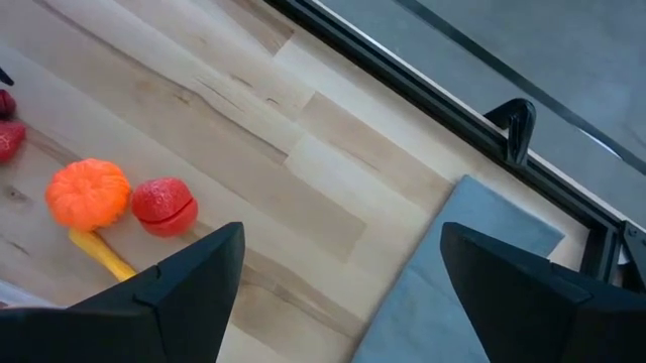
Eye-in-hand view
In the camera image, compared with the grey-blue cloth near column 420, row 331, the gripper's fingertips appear higher.
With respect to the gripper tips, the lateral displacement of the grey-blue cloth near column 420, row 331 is 0.075 metres right.
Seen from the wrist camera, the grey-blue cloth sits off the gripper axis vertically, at 0.168 metres down.
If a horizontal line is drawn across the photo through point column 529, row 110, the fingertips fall below it.
